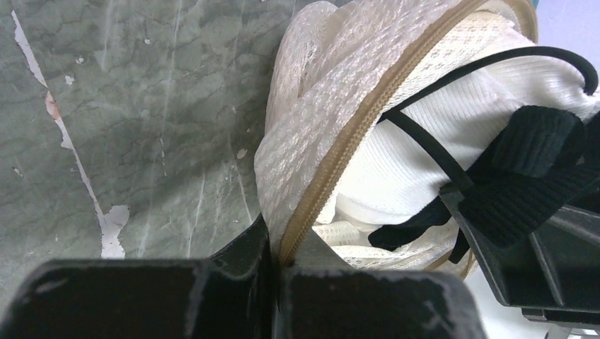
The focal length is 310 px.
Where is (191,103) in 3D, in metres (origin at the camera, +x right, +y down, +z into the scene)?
(-0.057, -0.036, 0.161)

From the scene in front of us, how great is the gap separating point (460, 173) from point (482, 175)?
1.2cm

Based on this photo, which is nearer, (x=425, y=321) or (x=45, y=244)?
(x=425, y=321)

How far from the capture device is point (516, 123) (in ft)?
0.39

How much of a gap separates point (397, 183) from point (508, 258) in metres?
0.06

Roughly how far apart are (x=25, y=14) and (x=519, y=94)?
18.8 centimetres

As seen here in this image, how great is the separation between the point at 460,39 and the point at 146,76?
5.30 inches

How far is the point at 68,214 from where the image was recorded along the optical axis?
5.14 inches

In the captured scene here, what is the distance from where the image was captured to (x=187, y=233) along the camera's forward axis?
18.0 centimetres

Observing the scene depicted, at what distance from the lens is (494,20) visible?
4.65 inches

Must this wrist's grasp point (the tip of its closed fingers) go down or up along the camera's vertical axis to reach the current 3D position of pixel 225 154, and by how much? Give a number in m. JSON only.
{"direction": "up", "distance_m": 0.028}

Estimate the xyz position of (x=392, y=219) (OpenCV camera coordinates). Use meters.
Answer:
(0.050, 0.026, 0.164)

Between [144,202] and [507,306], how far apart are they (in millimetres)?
188

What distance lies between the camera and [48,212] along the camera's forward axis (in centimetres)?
12.5

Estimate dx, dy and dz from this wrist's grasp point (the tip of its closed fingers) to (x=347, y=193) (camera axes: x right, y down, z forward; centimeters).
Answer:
(3.0, -0.6, 0.6)

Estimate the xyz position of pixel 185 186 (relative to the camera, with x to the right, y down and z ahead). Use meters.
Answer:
(-0.064, 0.009, 0.171)

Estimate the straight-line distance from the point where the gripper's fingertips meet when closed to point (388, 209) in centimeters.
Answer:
5.3

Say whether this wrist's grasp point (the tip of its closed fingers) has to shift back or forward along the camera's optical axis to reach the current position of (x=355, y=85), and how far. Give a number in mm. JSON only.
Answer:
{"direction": "back", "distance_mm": 55}

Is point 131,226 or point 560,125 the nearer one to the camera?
point 560,125

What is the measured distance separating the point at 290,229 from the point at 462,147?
9.2 cm

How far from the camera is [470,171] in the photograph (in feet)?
0.44

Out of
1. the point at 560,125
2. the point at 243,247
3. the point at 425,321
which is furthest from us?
the point at 560,125

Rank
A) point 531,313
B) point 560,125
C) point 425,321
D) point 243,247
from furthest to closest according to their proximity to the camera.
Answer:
point 531,313
point 560,125
point 243,247
point 425,321

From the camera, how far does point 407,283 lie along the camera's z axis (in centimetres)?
3.3

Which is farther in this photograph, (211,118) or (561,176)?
(211,118)

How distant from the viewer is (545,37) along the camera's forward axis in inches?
19.44

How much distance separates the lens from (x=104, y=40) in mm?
124
